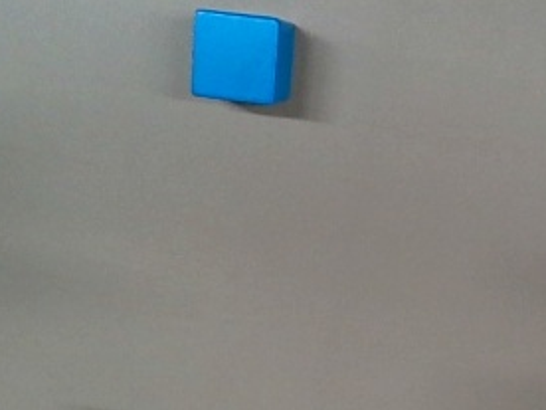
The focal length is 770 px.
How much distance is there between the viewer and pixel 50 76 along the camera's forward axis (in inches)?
21.27

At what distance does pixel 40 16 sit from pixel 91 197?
0.118 meters

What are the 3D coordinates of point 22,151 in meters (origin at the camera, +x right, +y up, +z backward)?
(-0.164, 0.034, -0.554)

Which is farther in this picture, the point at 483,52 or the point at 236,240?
the point at 236,240

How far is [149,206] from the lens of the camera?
1.779 feet

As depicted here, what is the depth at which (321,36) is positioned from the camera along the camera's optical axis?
0.497 metres

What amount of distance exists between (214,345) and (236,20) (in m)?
0.225

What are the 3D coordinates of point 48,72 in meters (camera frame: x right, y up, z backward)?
(-0.142, 0.084, -0.540)

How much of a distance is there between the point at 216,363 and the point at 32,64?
0.232 m

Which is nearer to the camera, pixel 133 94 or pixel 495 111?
pixel 495 111

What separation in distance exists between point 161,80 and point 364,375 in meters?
0.240

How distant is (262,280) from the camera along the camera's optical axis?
0.535m

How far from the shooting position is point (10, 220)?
0.566 metres

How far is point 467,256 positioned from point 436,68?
4.89 inches

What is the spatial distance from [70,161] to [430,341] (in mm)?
272

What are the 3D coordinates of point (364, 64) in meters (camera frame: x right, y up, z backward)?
(0.059, 0.088, -0.494)

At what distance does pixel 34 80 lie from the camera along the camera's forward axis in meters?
0.543

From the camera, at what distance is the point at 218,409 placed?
56.0cm

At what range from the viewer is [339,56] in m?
0.496

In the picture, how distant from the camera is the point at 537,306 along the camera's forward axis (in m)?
0.496
